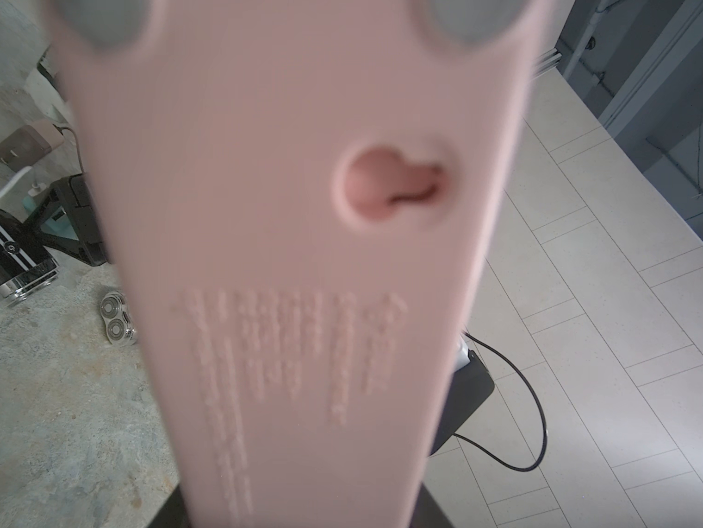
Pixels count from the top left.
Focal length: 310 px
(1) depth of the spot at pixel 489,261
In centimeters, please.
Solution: 87.7cm
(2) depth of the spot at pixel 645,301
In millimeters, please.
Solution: 784mm
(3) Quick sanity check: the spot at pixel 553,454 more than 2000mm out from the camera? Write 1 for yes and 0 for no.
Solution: 0
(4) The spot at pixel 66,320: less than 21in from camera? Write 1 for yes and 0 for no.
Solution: 1
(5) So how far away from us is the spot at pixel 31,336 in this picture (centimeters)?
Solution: 20.7cm
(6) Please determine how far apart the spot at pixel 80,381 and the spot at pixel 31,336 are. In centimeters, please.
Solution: 5.2cm
